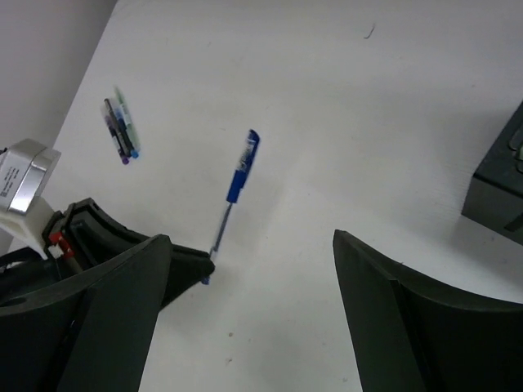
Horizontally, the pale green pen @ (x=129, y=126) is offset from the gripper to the left.
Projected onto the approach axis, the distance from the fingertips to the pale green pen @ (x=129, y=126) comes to 0.34 m.
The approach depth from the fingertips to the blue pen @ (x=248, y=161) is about 0.20 m.
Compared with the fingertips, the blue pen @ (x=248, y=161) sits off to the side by 0.01 m left.
